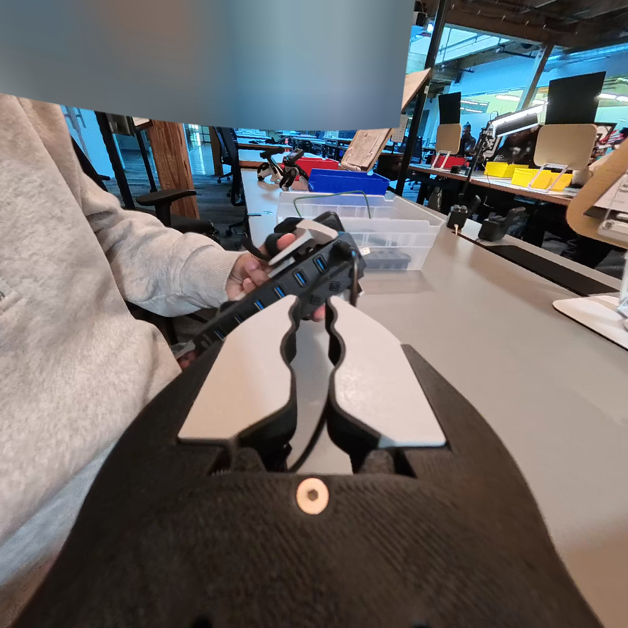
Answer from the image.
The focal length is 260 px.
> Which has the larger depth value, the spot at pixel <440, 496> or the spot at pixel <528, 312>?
The spot at pixel <528, 312> is further away.
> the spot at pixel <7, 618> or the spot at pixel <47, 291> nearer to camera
the spot at pixel <7, 618>
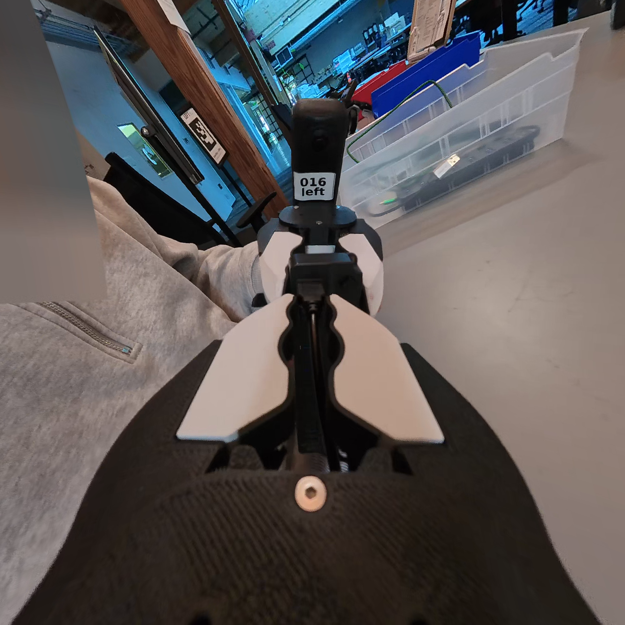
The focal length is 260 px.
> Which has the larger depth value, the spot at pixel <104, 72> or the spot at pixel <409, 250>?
The spot at pixel <104, 72> is further away.
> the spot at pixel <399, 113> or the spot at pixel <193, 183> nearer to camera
the spot at pixel <399, 113>
